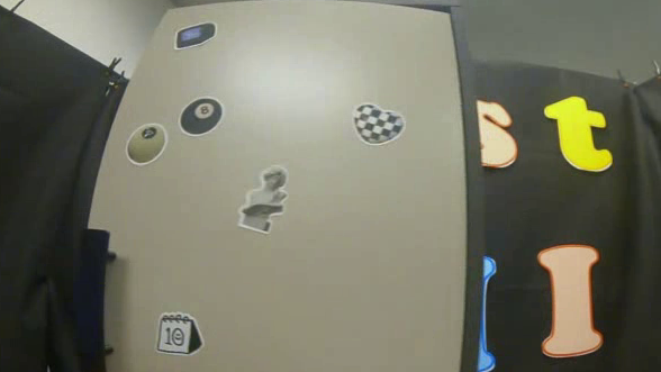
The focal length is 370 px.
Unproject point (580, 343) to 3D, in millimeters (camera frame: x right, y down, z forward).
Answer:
(566, 379, 584)

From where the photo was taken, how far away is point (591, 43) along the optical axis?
972 mm

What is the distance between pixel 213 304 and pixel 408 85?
0.291m

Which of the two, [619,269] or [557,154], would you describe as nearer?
[619,269]

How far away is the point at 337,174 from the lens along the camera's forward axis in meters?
0.307

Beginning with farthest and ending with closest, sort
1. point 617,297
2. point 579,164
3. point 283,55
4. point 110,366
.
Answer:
1. point 579,164
2. point 617,297
3. point 283,55
4. point 110,366

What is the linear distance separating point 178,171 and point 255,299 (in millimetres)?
152

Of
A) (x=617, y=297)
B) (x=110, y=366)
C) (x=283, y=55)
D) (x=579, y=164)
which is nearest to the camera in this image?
(x=110, y=366)

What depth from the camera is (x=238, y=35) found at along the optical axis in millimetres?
372

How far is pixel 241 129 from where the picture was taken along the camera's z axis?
326 mm

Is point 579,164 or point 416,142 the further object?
point 579,164

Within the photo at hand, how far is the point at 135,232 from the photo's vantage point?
0.968 ft

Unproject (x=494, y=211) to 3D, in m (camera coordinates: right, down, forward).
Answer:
(0.383, 0.059, 0.775)

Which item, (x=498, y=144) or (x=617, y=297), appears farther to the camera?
(x=498, y=144)

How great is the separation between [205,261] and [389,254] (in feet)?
0.511

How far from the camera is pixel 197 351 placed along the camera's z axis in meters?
0.257

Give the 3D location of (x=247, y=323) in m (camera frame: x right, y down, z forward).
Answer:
(-0.070, 0.124, 0.265)

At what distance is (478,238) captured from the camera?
0.276 m

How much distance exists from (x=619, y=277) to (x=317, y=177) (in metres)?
0.806

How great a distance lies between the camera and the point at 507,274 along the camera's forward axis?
27.55 inches

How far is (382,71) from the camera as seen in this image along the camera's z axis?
34.7 cm

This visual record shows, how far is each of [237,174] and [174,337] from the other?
0.171 m

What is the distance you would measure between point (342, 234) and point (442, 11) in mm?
343
